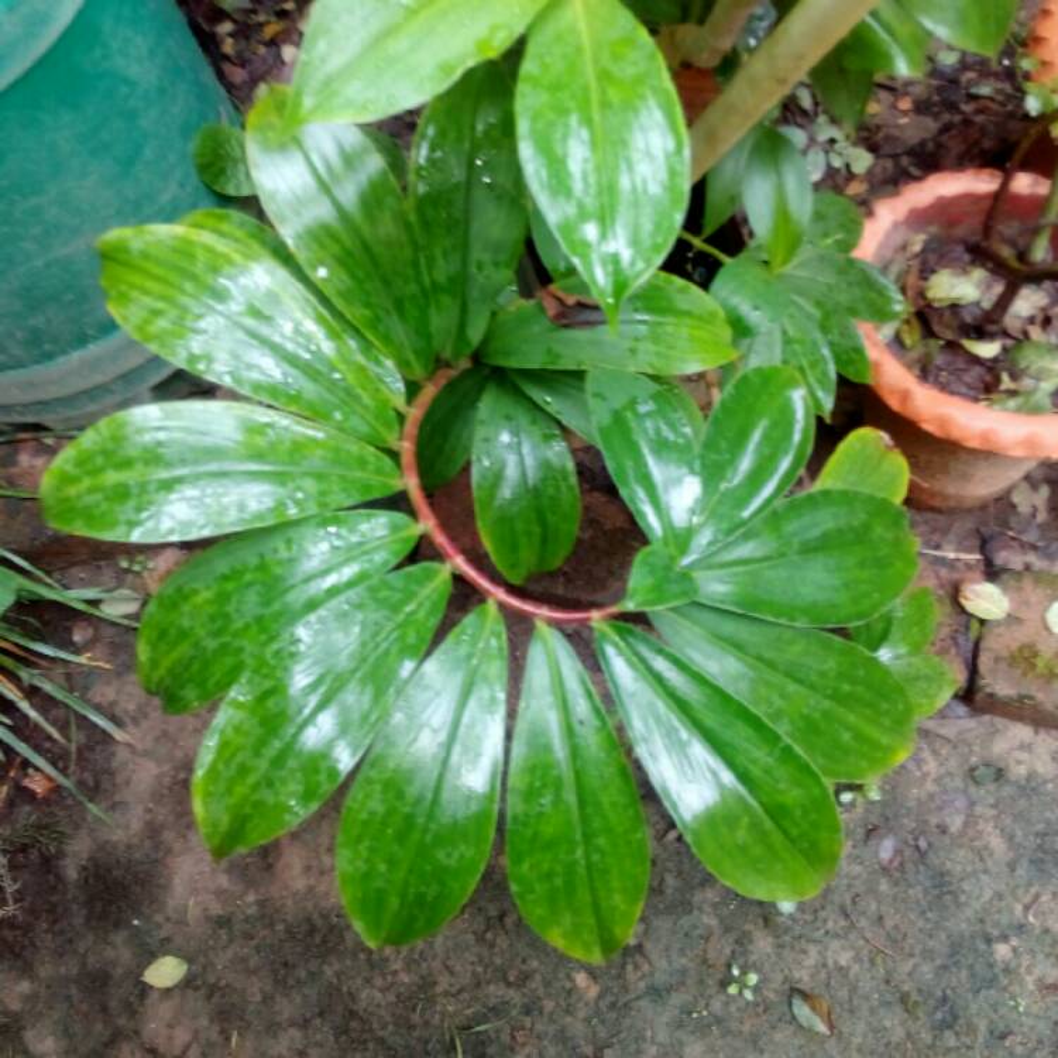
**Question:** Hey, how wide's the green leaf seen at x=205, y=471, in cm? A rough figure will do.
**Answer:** 6

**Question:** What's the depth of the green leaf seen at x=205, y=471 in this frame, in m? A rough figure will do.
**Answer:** 0.75

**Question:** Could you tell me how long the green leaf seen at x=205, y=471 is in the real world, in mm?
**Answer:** 162

